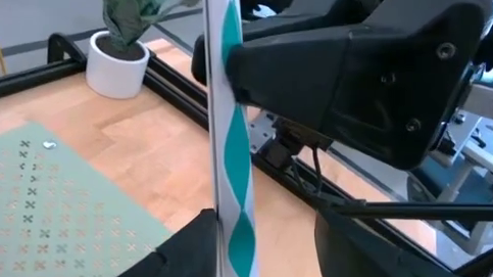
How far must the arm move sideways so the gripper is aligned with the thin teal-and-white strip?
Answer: 0.011 meters left
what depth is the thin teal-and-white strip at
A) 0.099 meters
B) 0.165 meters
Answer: A) 0.099 meters
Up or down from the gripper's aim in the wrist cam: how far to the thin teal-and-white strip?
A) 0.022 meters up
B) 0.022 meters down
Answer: A) 0.022 meters up
